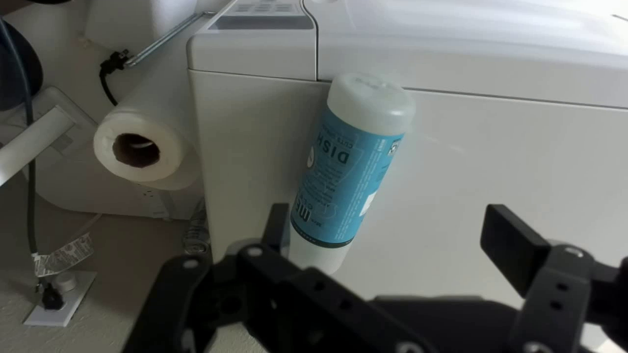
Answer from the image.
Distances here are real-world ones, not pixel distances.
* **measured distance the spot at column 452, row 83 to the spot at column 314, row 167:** 0.12 metres.
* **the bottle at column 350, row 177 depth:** 0.26 metres.
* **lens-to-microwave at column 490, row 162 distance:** 0.31 metres.
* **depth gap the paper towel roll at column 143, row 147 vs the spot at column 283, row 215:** 0.22 metres.
